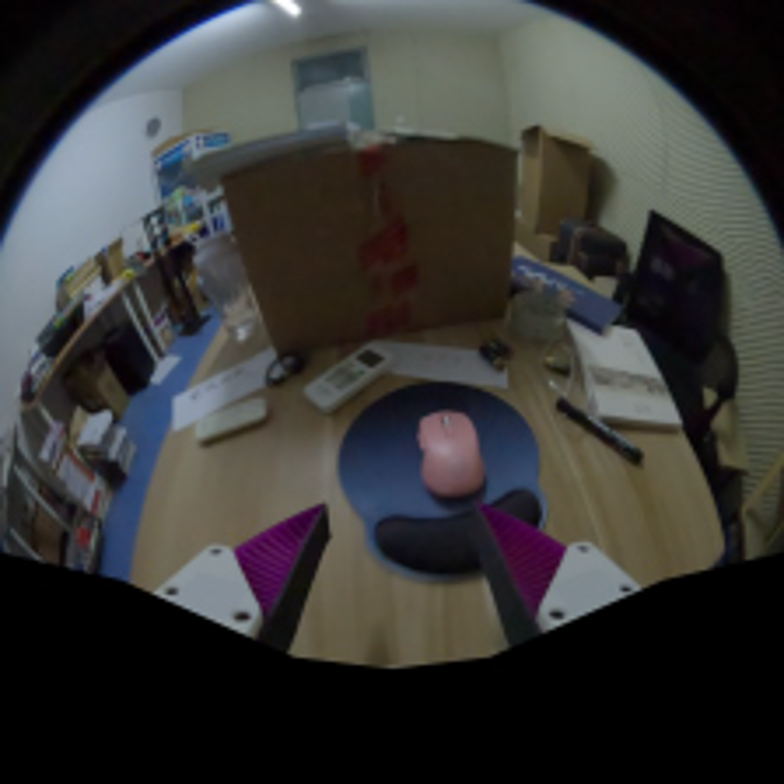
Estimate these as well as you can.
- where is the mouse relative to the camera? answer as x, y, z in centimeters, using x right, y down, z forward.
= 5.8, 7.2, 28.2
